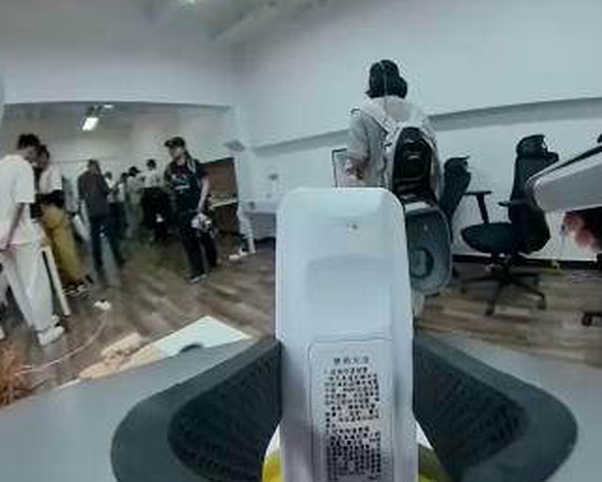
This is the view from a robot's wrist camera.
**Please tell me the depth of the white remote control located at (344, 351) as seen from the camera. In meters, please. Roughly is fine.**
0.1 m

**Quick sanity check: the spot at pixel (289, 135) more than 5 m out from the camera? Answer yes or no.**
no

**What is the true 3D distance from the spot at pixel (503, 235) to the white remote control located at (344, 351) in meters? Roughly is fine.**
2.1 m

